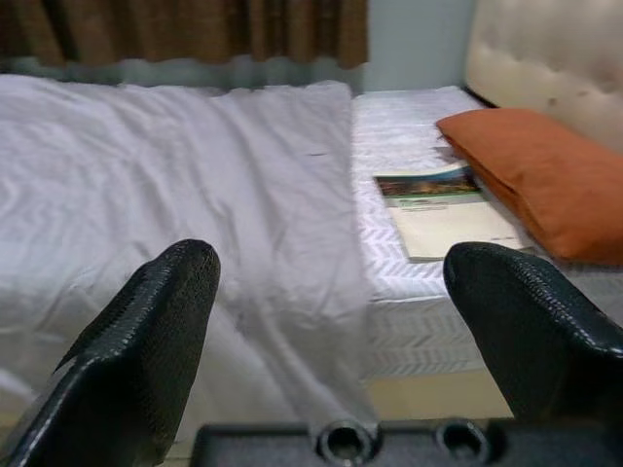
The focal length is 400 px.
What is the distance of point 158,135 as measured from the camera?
37.28 inches

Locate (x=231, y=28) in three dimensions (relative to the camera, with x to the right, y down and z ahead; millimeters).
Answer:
(-227, -574, 1126)

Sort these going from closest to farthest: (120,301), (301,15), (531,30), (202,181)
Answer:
(120,301), (202,181), (531,30), (301,15)

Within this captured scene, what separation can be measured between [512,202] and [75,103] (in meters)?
1.14

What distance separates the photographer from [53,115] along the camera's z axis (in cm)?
103.5

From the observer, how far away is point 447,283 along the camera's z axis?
0.349 feet

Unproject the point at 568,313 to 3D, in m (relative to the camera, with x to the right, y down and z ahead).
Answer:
(0.042, 0.014, 0.064)

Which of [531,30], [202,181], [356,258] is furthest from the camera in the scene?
[531,30]

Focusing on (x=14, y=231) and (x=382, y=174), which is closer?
(x=14, y=231)

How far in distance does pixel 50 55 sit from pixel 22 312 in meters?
0.96

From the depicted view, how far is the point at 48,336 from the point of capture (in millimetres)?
543

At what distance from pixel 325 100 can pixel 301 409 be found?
2.845 ft

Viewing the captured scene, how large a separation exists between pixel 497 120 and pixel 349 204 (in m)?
0.38

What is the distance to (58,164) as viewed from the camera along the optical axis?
0.81m

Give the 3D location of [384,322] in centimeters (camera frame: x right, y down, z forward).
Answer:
(10.6, 13.4, 57.2)

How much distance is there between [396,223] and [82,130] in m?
0.79

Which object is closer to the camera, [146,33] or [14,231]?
[14,231]

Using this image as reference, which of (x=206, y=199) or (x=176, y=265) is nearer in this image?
(x=176, y=265)

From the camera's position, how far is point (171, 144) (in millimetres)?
904

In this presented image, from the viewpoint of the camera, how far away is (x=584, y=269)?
571 mm

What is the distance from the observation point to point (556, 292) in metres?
0.07

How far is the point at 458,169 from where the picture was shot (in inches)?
31.79

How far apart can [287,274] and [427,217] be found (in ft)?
0.90
